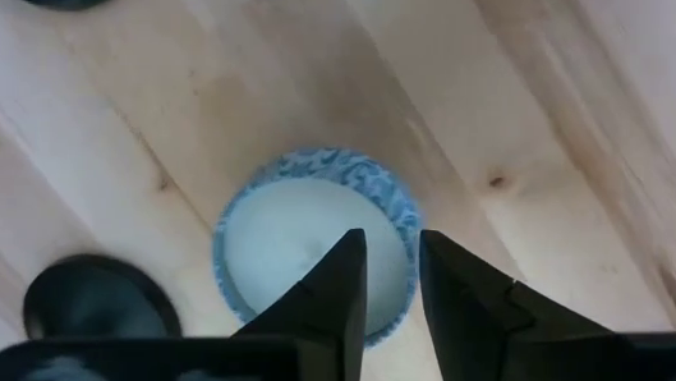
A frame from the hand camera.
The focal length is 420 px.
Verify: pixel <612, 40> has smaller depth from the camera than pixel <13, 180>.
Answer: yes
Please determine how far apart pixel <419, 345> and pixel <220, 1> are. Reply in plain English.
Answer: That's roughly 14.2 cm.
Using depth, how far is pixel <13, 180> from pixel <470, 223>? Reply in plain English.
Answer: Somewhere around 17.8 cm.
